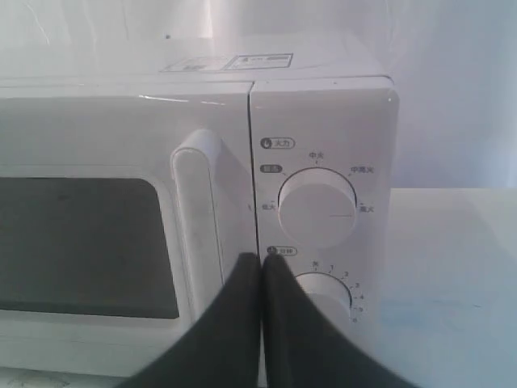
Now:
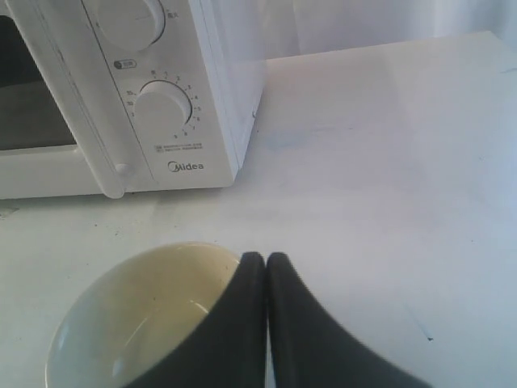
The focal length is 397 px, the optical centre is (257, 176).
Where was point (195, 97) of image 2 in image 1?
[361, 296]
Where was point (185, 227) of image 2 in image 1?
out of view
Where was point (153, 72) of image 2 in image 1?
[315, 263]
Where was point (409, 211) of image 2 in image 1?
out of view
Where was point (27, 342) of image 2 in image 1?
out of view
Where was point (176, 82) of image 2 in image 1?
[342, 277]
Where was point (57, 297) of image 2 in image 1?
out of view
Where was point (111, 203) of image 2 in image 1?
out of view
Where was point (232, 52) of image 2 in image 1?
hidden
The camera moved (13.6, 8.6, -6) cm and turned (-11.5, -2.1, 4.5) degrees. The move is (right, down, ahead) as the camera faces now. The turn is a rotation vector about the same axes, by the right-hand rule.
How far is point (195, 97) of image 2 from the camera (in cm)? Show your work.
Match in image 1: (361, 296)
Lens distortion: small
Without the rotation = (361, 296) rotated by (11.5, 2.1, -4.5) degrees = (378, 205)
Shift in x = 378 - 195 = 183 px
Pixels from centre = 378 - 257 = 121 px
Depth = (focal length · move right - pixels from centre · move ahead) / shift = (397 · 13.6 - 121 · (-6)) / 183 = (5399.2 - (-726)) / 183 = 6125.2 / 183 = 33.5 cm
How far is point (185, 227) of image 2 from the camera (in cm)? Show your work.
Match in image 1: out of view, so can't triangulate
Estimated depth ≈ 37.5 cm
